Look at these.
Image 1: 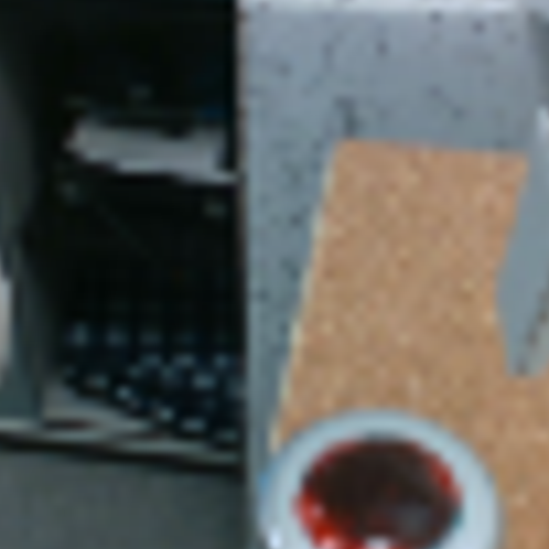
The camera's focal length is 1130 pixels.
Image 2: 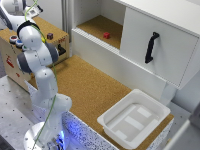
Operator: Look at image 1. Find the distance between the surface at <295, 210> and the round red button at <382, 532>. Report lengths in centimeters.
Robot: approx. 96.0 cm
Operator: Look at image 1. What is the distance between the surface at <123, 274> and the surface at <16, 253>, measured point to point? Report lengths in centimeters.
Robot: approx. 39.3 cm
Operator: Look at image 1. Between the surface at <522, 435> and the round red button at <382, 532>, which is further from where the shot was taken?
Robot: the surface at <522, 435>
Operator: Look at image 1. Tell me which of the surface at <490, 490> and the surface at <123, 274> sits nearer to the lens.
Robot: the surface at <490, 490>
